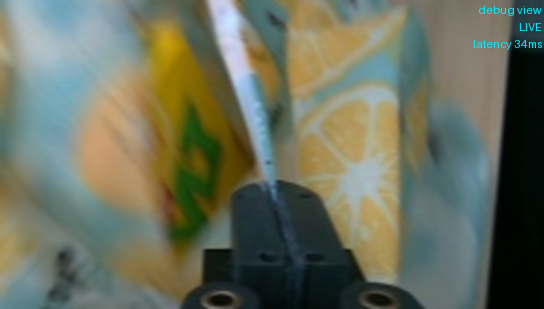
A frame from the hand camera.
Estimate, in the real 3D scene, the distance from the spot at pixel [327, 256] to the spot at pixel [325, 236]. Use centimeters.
0.6cm
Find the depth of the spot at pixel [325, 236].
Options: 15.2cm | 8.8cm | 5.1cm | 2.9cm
8.8cm
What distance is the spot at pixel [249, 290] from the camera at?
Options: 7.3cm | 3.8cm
7.3cm
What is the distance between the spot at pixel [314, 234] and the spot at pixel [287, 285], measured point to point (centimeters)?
1.2cm
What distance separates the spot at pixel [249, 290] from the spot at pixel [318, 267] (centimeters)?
1.3cm
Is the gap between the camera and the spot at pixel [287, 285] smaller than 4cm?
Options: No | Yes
No
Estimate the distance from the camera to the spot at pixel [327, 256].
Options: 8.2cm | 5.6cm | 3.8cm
8.2cm
